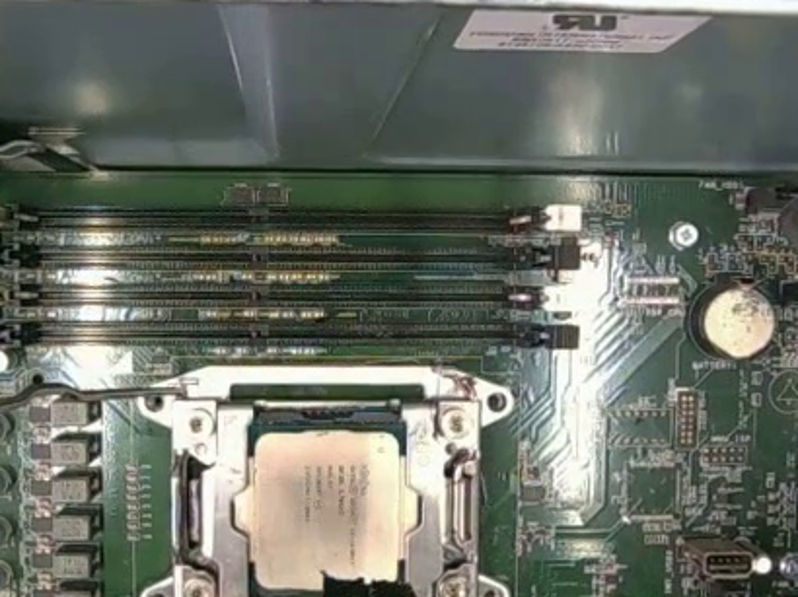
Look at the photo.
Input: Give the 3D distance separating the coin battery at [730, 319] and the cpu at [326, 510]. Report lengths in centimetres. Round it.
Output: Roughly 12 cm in a straight line.
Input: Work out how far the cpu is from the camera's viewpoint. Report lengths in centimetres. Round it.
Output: About 21 cm.
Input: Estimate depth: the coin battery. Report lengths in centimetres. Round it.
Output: It's roughly 21 cm from the lens.
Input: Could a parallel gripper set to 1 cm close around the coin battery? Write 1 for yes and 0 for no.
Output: 0
